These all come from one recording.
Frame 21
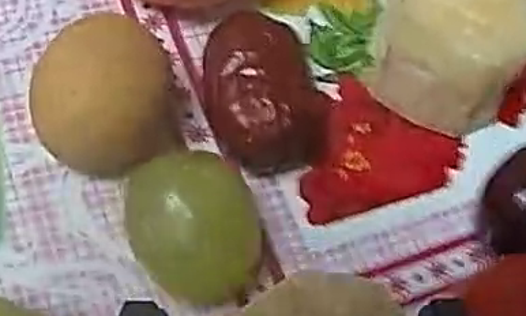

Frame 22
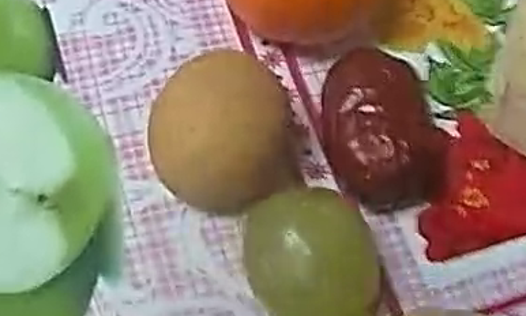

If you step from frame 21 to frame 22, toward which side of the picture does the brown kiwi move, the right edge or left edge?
Right edge.
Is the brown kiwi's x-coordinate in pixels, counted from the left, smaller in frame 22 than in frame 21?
No.
